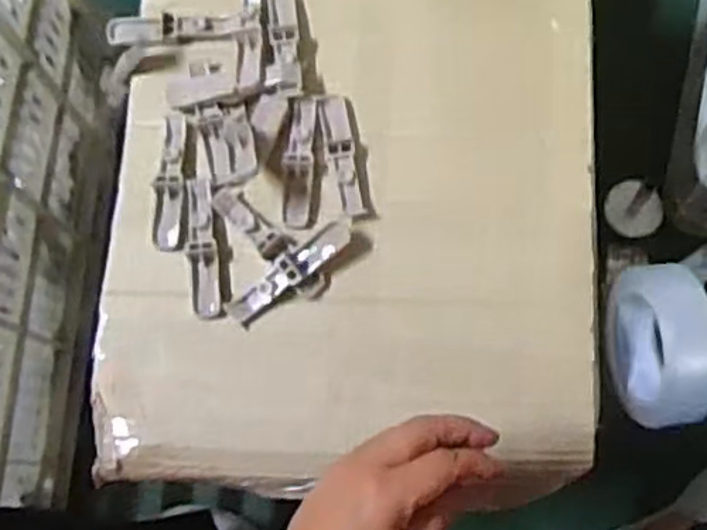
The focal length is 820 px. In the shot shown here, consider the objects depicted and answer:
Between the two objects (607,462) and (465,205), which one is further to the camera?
(607,462)

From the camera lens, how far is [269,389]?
1.864 feet

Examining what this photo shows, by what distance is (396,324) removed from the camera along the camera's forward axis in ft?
1.89

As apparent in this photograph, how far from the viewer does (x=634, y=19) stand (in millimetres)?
933

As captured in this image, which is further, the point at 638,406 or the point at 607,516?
the point at 607,516

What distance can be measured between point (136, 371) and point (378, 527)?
9.79 inches

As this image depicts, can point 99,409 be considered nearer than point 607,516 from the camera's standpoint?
Yes

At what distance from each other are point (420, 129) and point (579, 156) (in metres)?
0.12

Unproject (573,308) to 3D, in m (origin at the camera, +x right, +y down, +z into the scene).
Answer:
(0.153, 0.030, 0.557)

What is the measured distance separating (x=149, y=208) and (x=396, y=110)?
0.638 ft

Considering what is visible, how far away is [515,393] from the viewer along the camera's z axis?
54.8cm

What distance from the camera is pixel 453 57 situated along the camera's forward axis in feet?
2.08

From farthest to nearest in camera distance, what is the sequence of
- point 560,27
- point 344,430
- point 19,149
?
point 19,149
point 560,27
point 344,430

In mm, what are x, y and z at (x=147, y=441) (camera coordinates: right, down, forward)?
(-140, 121, 574)

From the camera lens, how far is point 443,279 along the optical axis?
58.3 cm

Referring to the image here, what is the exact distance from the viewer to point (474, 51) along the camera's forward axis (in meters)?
0.63

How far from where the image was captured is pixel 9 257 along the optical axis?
759mm

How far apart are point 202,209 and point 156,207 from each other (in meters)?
0.03

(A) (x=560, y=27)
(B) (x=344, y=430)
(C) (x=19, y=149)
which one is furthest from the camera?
(C) (x=19, y=149)

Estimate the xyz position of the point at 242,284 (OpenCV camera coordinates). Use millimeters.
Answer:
(-77, 14, 585)

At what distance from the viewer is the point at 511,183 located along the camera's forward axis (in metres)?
0.59

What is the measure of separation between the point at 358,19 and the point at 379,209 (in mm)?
162

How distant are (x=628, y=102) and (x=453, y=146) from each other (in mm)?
391
